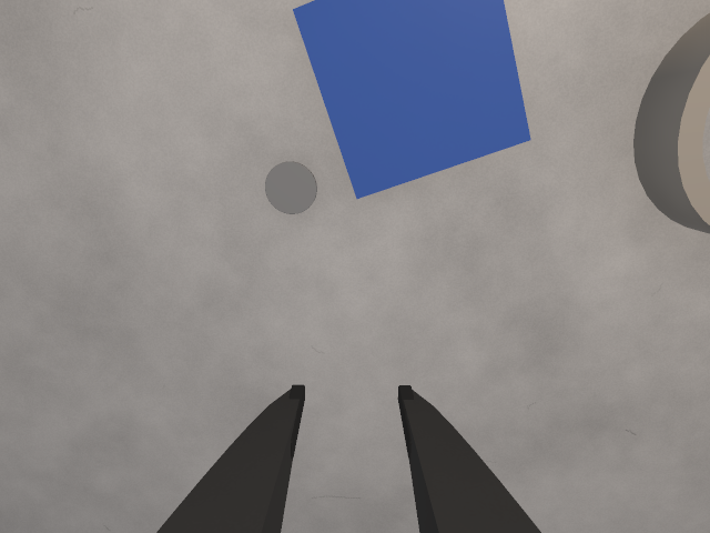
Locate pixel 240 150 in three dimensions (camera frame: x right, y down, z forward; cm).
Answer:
(-4.8, -4.8, 16.5)

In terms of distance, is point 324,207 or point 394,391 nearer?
point 324,207

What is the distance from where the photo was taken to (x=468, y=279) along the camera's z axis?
0.594 feet

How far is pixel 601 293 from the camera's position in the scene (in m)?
0.18

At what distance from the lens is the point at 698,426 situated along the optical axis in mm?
203

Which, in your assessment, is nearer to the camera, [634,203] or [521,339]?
[634,203]

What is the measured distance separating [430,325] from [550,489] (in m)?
0.12

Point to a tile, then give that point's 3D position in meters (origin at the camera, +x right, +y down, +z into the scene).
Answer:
[414,84], at (0.023, -0.070, 0.153)

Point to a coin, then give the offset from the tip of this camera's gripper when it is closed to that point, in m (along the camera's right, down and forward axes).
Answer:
[291,188], offset (-0.026, -0.085, 0.005)

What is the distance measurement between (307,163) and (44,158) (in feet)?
0.37

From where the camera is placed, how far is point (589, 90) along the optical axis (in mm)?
155

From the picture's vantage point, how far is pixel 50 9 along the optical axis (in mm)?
151

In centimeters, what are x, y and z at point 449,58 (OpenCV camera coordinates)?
(3.6, -7.9, 15.0)

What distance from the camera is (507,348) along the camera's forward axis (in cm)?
19.2

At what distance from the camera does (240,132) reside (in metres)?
0.16

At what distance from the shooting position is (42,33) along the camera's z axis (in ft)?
0.50

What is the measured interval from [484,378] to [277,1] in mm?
187

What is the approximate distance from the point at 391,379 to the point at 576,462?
11.2cm
